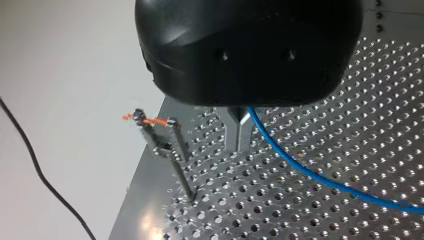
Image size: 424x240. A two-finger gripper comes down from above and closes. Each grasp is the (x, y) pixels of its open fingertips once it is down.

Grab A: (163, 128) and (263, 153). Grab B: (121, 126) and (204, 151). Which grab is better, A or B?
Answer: B

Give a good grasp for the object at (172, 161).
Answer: [[132, 125], [193, 149]]

